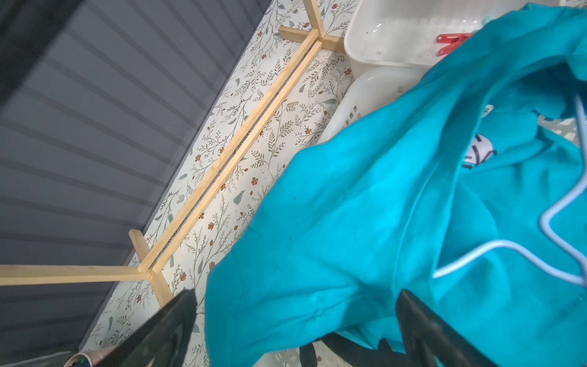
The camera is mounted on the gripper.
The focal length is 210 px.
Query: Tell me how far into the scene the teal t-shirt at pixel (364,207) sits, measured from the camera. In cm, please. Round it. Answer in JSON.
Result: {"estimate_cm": 13}
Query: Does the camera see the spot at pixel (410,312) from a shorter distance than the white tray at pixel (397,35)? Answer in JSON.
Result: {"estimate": true}
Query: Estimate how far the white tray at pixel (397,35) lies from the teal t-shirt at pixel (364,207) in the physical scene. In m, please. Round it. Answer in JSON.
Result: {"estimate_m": 0.39}
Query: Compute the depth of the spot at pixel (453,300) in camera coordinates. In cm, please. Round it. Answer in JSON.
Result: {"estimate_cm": 11}
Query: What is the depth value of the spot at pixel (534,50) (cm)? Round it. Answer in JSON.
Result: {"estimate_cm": 14}
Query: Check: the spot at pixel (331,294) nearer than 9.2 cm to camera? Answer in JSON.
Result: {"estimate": false}
